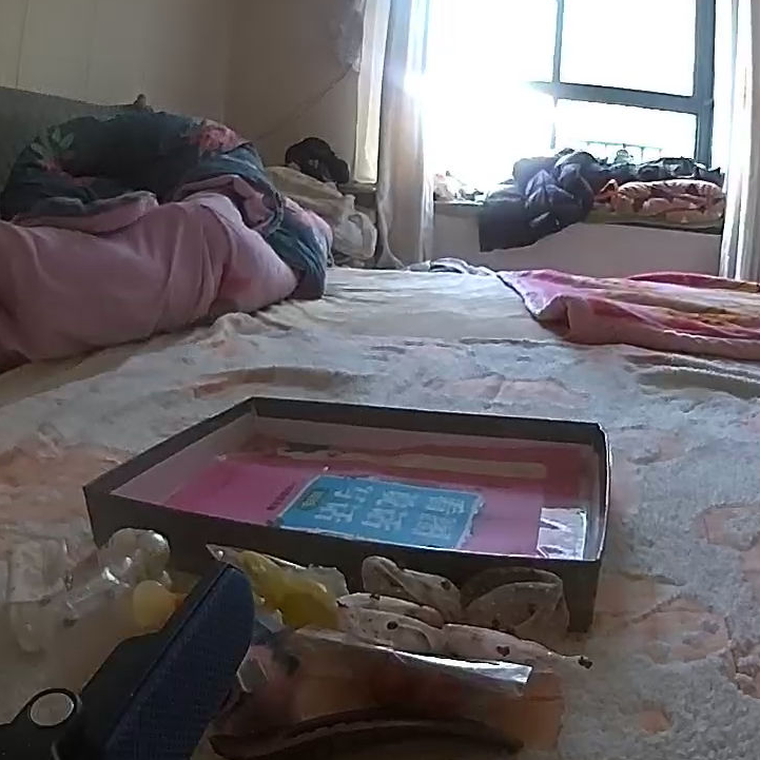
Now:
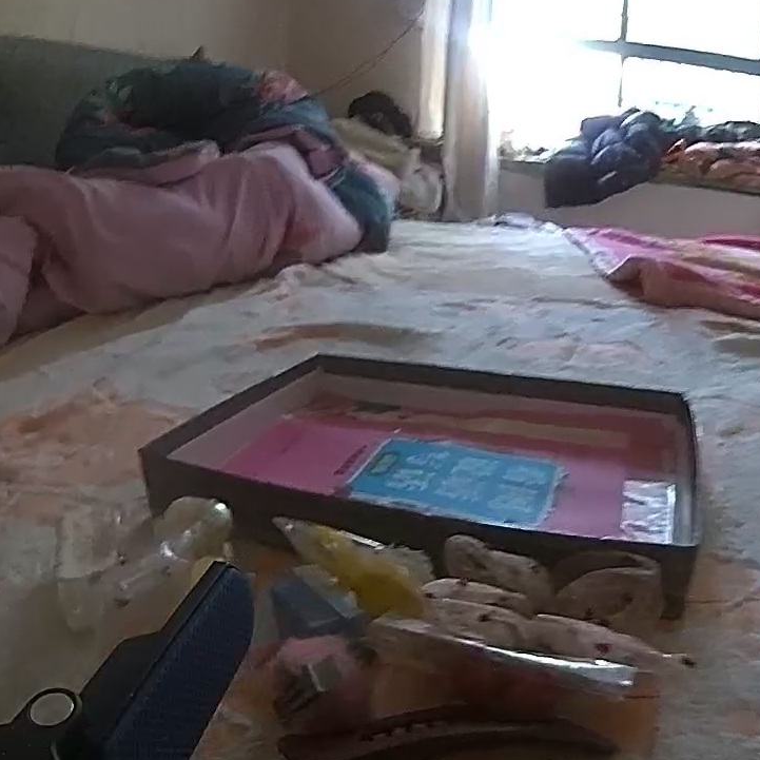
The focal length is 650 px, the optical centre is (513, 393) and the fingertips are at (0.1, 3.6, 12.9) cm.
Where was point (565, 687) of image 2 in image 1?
[468, 687]
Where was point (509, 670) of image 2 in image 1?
[417, 673]
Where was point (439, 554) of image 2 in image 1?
[356, 573]
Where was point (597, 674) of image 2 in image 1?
[497, 673]
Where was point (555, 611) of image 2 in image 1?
[462, 621]
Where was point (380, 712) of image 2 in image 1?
[303, 714]
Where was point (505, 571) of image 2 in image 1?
[418, 588]
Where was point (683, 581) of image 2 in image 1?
[589, 594]
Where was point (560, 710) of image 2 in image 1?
[465, 709]
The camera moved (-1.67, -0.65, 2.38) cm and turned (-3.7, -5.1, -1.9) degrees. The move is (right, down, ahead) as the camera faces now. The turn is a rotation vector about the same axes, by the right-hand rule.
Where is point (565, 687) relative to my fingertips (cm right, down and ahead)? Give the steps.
In image 1: (468, 687)
Lens distortion: large, but it has little effect on this depth
Corrected for the turn = (468, 687) rotated by (3.7, 5.1, 1.9) degrees = (518, 636)
Disparity in y = 636 - 687 = -51 px
Pixels from centre = 636 - 393 = 243 px
Depth = (focal length * move down - pixels from centre * move ahead) / disparity = (650 * (-0.65) - 243 * 2.38) / (-51) = (-422.5 - 578.34) / (-51) = -1000.84 / (-51) = 19.6 cm
Right of the camera ~ 1.7 cm
Down from the camera ~ 9.6 cm
Offset = (right, down, depth) - fingertips = (1.7, 9.6, 19.6) - (0.1, 3.6, 12.9) = (1.6, 6.0, 6.7) cm
Would the fingertips close on that exact spot? no
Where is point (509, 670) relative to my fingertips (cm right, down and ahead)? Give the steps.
In image 1: (417, 673)
Lens distortion: large, but it has little effect on this depth
Corrected for the turn = (417, 673) rotated by (3.7, 5.1, 1.9) degrees = (469, 620)
Disparity in y = 620 - 670 = -50 px
Pixels from centre = 620 - 393 = 227 px
Depth = (focal length * move down - pixels from centre * move ahead) / disparity = (650 * (-0.65) - 227 * 2.38) / (-50) = (-422.5 - 540.26) / (-50) = -962.76 / (-50) = 19.3 cm
Right of the camera ~ -0.1 cm
Down from the camera ~ 8.8 cm
Offset = (right, down, depth) - fingertips = (-0.1, 8.8, 19.3) - (0.1, 3.6, 12.9) = (-0.2, 5.2, 6.4) cm
Would the fingertips close on that exact spot? no
